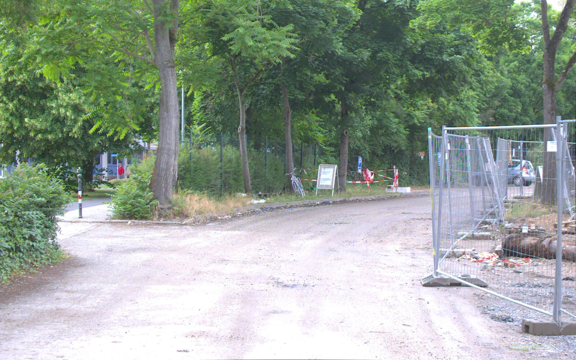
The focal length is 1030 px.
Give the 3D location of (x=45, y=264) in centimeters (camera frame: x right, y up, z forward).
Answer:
(-334, -121, 1425)

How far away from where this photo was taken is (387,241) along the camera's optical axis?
1929 centimetres

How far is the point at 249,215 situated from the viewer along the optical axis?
25254 mm

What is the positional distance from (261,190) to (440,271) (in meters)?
16.0

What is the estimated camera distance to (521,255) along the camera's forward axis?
16.5 metres

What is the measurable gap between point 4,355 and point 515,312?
555 cm

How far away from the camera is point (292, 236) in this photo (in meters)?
20.4

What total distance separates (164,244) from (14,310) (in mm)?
7652

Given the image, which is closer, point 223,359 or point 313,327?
point 223,359

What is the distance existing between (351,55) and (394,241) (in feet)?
49.5

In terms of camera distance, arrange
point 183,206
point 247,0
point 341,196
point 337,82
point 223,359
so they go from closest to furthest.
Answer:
point 223,359, point 183,206, point 247,0, point 341,196, point 337,82

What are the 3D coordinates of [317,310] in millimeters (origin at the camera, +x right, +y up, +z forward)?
(327, -1386, 10692)

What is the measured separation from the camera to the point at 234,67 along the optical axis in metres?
30.0

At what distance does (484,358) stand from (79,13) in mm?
16752

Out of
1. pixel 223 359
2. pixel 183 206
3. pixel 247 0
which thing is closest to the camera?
pixel 223 359

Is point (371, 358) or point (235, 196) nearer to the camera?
point (371, 358)

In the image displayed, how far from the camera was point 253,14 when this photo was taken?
2740cm

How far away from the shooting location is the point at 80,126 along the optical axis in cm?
3789

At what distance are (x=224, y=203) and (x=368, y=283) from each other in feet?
42.6

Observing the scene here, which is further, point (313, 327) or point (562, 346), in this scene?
point (313, 327)

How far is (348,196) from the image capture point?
1358 inches

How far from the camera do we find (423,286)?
42.2 ft

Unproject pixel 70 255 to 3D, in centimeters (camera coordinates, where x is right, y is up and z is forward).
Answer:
(-329, -120, 1571)
